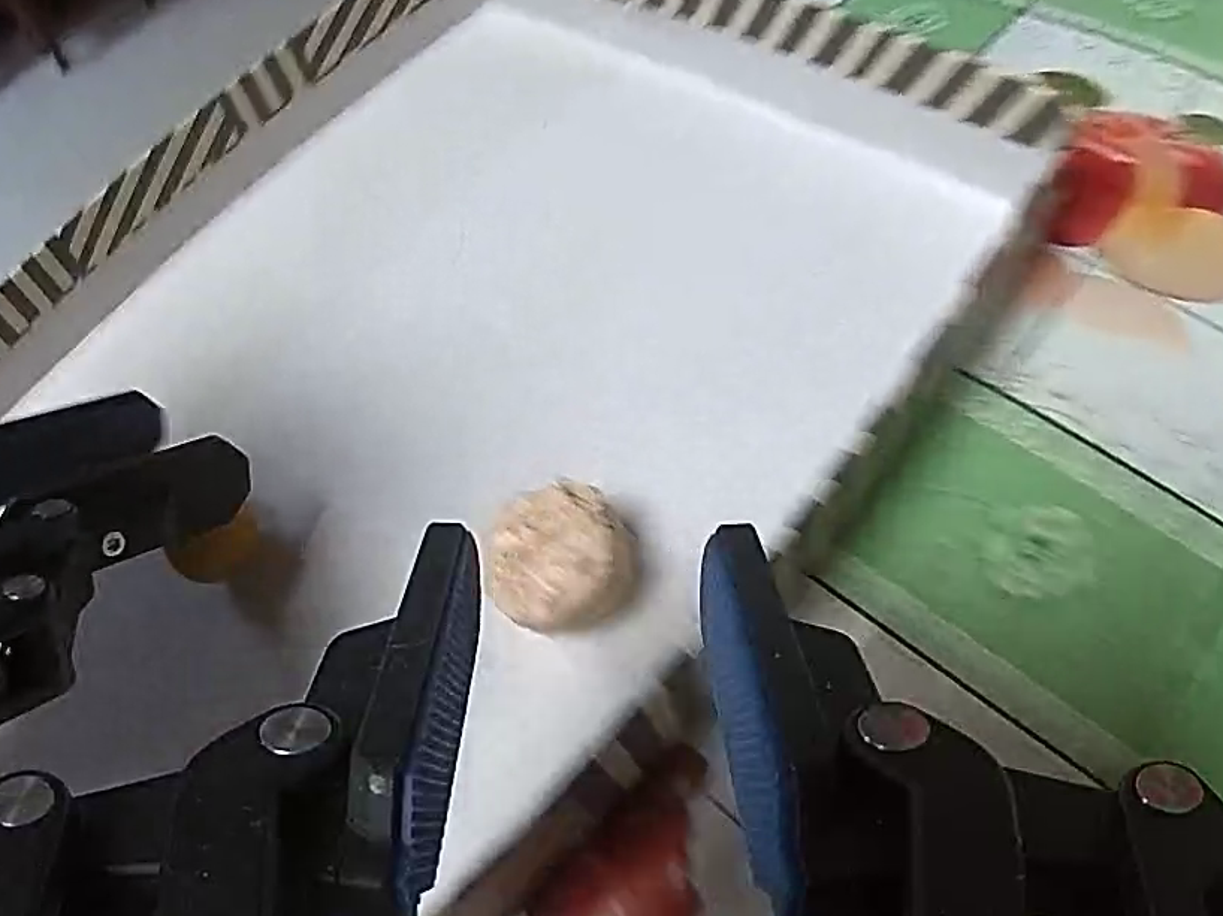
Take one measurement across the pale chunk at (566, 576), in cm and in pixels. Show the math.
True size ≈ 3.0 cm
Endpoints: (557, 481), (572, 634)
Apparent size = sqrt((572 - 557)^2 + (634 - 481)^2) = 154 px
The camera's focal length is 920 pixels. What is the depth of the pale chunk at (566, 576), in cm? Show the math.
Distance = focal length * true size / apparent size = 920 * 3.0 / 154 = 17.9 cm
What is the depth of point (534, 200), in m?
0.26
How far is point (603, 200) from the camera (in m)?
0.25
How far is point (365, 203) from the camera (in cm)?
27.6
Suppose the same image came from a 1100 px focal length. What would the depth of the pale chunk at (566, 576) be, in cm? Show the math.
Distance = focal length * true size / apparent size = 1100 * 3.0 / 154 = 21.4 cm
